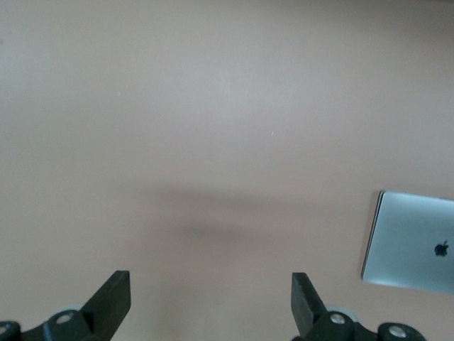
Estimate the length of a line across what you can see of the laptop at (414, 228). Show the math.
True span ≈ 21.1 cm
Edge pixels: (407, 287), (418, 195)
Span in the image = √((418 - 407)² + (287 - 195)²) = 93 px
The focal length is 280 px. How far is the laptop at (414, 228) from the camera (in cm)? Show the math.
Distance from the camera = focal length × true span / span in the image = 280 × 21.1 / 93 = 63.5 cm
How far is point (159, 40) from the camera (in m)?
0.54
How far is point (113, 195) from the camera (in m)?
0.59
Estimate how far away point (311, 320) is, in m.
0.11
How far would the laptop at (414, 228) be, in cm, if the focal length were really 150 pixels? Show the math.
Distance from the camera = focal length × true span / span in the image = 150 × 21.1 / 93 = 34.0 cm
